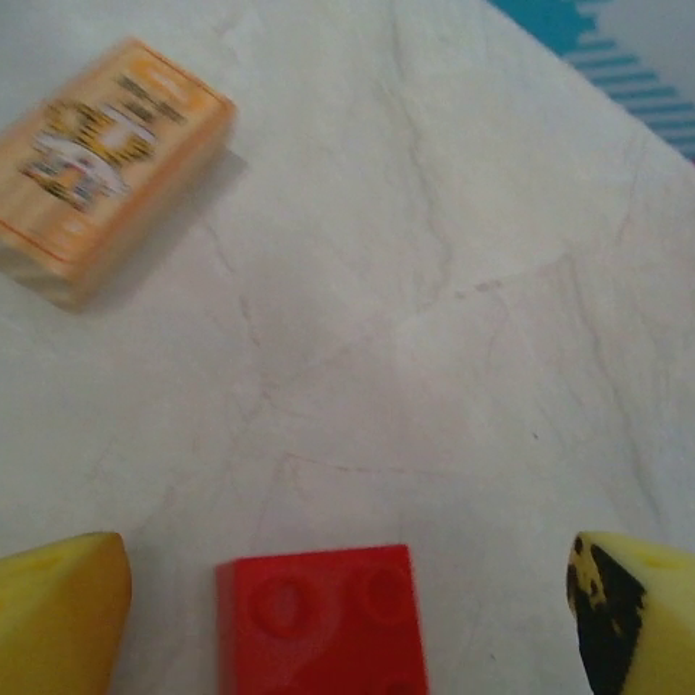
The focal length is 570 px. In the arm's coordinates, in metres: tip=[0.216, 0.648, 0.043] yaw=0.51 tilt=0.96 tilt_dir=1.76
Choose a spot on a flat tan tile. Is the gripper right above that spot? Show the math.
Flat tan tile: at (87, 152)
Going straight down, the gripper lands at: (347, 564)
Gap right in the image ≈ -0.053 m
Gap up in the image ≈ 0.078 m
Image right, in the arm's axes = (cos(yaw), sin(yaw)) = (cos(0.51), sin(0.51)) = (0.873, 0.488)
Image up, in the arm's axes = (-sin(yaw), cos(yaw)) = (-0.488, 0.873)
Move = gap right * image right + gap up * image up = -0.053 * (0.873, 0.488) + 0.078 * (-0.488, 0.873) = (-0.084, 0.042) m
Target = tip + move = (0.216, 0.648) + (-0.084, 0.042) = (0.132, 0.690) m
Length of the move = sqrt((-0.084)^2 + 0.042^2) = 0.094 m
Lined up (within 0.02 m)? 0.094 >= 0.02, so no
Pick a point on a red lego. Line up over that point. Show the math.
Red lego: at (319, 623)
Going straight down, the gripper lands at: (347, 564)
Gap right in the image ≈ -0.005 m
Gap up in the image ≈ -0.009 m
Image right, in the arm's axes = (cos(yaw), sin(yaw)) = (cos(0.51), sin(0.51)) = (0.873, 0.488)
Image up, in the arm's axes = (-sin(yaw), cos(yaw)) = (-0.488, 0.873)
Move = gap right * image right + gap up * image up = -0.005 * (0.873, 0.488) + (-0.009) * (-0.488, 0.873) = (0.000, -0.010) m
Target = tip + move = (0.216, 0.648) + (0.000, -0.010) = (0.216, 0.638) m
Length of the move = sqrt(0.000^2 + (-0.010)^2) = 0.010 m
Lined up already (within 0.02 m)? 0.010 < 0.02, so yes
